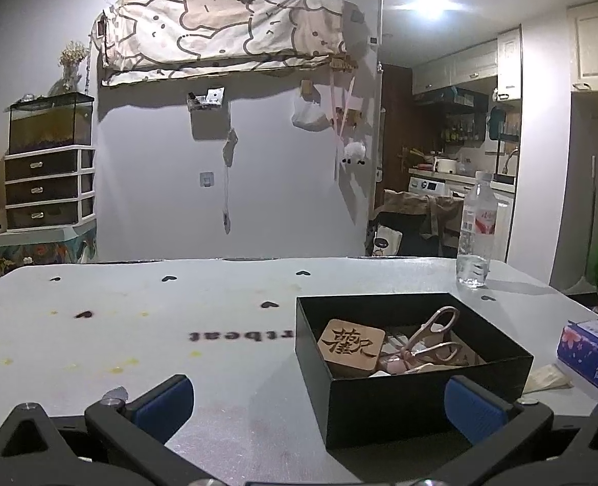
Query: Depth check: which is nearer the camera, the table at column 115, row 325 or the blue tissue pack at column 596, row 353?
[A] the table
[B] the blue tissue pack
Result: [B]
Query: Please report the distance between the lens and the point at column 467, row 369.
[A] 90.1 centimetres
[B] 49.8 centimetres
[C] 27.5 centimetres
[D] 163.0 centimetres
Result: [C]
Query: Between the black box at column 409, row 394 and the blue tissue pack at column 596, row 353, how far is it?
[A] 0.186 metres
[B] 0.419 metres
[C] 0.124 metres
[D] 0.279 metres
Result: [D]
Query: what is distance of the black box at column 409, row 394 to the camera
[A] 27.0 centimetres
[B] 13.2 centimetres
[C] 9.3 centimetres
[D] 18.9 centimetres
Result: [A]
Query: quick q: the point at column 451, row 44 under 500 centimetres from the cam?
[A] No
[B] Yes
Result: [B]
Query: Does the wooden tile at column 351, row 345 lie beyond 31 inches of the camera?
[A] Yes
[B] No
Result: [B]
